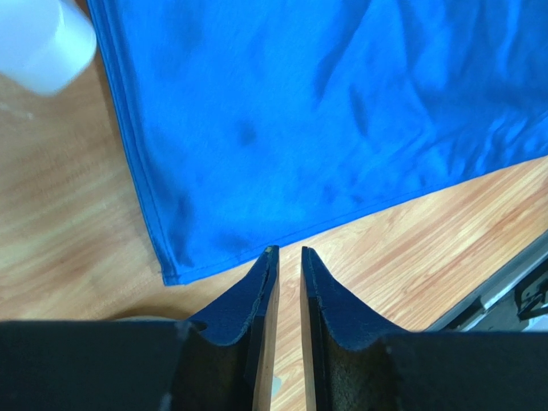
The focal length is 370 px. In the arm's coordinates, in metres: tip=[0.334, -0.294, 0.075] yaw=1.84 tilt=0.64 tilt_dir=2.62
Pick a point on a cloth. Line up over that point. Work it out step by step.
Cloth: pixel (310, 110)
Going straight down, the gripper lands at: (235, 198)
Gap right in the picture ~ 0.044 m
Gap up in the picture ~ 0.044 m
Picture right, in the arm's axes = (cos(yaw), sin(yaw)) = (cos(1.84), sin(1.84)) = (-0.266, 0.964)
Picture up, in the arm's axes = (-sin(yaw), cos(yaw)) = (-0.964, -0.266)
Move = gap right * picture right + gap up * picture up = 0.044 * (-0.266, 0.964) + 0.044 * (-0.964, -0.266) = (-0.054, 0.031) m
Goal = tip + move = (0.334, -0.294) + (-0.054, 0.031) = (0.280, -0.263) m
Distance to move = sqrt((-0.054)**2 + 0.031**2) = 0.062 m
Lined up before moving (within 0.02 m)? 0.062 >= 0.02, so no
